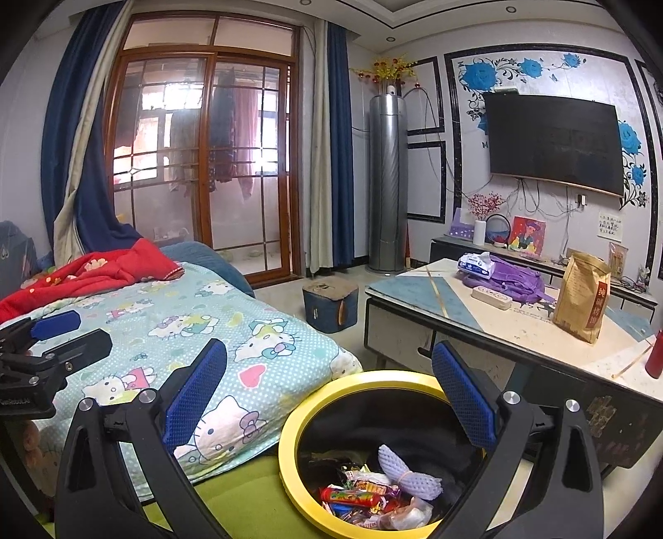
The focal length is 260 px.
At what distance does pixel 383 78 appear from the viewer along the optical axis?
211.7 cm

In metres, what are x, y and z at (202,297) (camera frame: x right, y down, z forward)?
(-0.281, 0.055, 0.511)

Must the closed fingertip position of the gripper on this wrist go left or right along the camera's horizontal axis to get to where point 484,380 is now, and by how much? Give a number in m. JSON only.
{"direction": "right", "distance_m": 0.057}

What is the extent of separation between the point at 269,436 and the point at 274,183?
2.223 meters

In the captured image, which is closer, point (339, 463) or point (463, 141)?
point (339, 463)

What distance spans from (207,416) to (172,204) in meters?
1.934

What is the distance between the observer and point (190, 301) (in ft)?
1.619

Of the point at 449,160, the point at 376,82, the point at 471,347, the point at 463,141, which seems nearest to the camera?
the point at 471,347

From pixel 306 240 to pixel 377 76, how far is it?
2.010m

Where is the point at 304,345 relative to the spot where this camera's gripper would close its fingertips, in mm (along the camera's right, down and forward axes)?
(-37, 68, 224)

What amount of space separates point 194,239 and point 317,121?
143.9 cm

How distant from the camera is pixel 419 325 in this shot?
31.23 inches

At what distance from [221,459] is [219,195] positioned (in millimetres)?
2052

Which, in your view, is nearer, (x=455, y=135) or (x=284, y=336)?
(x=284, y=336)

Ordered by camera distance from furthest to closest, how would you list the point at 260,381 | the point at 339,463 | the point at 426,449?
the point at 339,463 > the point at 426,449 > the point at 260,381

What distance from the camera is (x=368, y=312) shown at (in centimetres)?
97.7

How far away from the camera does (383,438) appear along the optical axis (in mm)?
383

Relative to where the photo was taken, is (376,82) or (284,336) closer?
(284,336)

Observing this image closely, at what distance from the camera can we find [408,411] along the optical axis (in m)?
0.353

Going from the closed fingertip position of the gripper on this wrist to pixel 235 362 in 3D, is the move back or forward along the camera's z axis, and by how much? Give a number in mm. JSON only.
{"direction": "forward", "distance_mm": 168}

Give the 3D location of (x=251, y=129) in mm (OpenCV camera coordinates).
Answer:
(-685, -1253, 1904)

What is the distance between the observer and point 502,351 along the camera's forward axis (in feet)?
1.853

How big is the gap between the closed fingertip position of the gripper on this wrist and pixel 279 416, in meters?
0.206

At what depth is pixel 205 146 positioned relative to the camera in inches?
65.00

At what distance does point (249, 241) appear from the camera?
2.186 metres

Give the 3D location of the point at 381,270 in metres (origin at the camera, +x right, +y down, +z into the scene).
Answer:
(0.519, -0.017, 2.515)

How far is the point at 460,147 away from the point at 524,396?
2.166m
